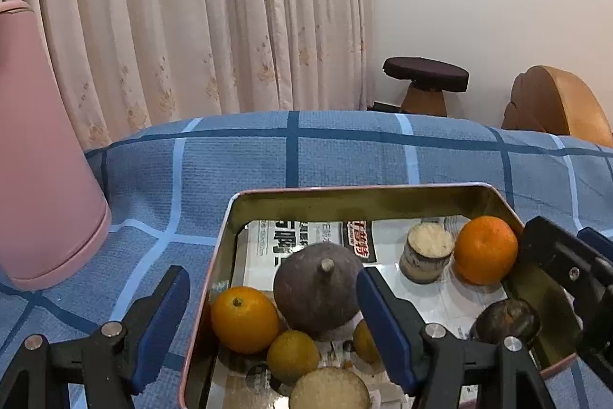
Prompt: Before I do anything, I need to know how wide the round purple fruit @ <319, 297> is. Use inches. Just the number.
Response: 1.9

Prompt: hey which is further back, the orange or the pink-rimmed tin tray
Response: pink-rimmed tin tray

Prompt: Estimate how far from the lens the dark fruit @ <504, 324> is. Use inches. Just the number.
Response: 4.3

